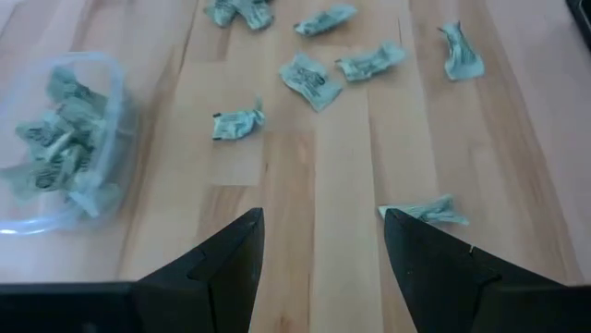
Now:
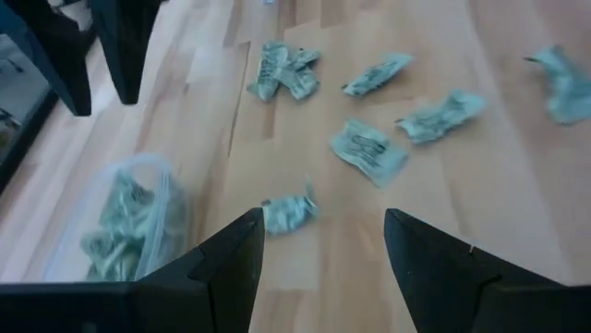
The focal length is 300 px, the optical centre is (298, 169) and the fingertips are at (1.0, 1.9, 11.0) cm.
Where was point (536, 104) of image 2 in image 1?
[438, 63]
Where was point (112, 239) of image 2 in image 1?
[53, 130]
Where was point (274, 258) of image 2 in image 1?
[221, 161]
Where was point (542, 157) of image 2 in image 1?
[434, 102]
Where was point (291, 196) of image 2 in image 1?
[242, 110]
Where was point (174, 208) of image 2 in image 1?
[124, 112]
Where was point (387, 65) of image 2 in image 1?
[335, 12]
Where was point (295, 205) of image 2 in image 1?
[245, 116]
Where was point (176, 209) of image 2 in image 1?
[127, 113]
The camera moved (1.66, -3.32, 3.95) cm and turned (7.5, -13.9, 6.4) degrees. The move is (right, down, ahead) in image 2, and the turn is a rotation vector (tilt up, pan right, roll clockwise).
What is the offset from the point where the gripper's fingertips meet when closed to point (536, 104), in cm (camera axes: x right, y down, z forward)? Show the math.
In image 1: (438, 63)
Lens distortion: small
Without the rotation = (438, 63) rotated by (-7.5, 13.9, -6.4) degrees = (518, 72)
Disparity in y = 72 − 104 = -32 px
Pixels from centre = 72 − 169 = -97 px
Depth = (focal length × move down − pixels from centre × move ahead) ÷ disparity = (300 × (-3.32) − (-97) × 3.95) ÷ (-32) = (-996 − (-383.15)) ÷ (-32) = -612.85 ÷ (-32) = 19.2 cm
Right of the camera ≈ 15.5 cm
Down from the camera ≈ -4.2 cm
From the fingertips = (right, down, depth) − fingertips = (15.5, -4.2, 19.2) − (1.0, 1.9, 11.0) = (14.5, -6.1, 8.2) cm
Between the fingers? no
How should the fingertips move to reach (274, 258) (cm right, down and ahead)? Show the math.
In image 1: (221, 161)
Lens distortion: small
Without the rotation = (221, 161) rotated by (-7.5, 13.9, -6.4) degrees = (297, 205)
Disparity in y = 205 − 258 = -53 px
Pixels from centre = 205 − 169 = 36 px
Depth = (focal length × move down − pixels from centre × move ahead) ÷ disparity = (300 × (-3.32) − 36 × 3.95) ÷ (-53) = (-996 − 142.2) ÷ (-53) = -1138.2 ÷ (-53) = 21.5 cm
Right of the camera = (x − centre x) × depth ÷ focal length = (274 − 298) × 21.5 ÷ 300 = -1.7 cm
Down from the camera = (y − centre y) × depth ÷ focal length = (258 − 169) × 21.5 ÷ 300 = 6.4 cm
From the fingertips = (right, down, depth) − fingertips = (-1.7, 6.4, 21.5) − (1.0, 1.9, 11.0) = (-2.7, 4.5, 10.5) cm
Between the fingers? no
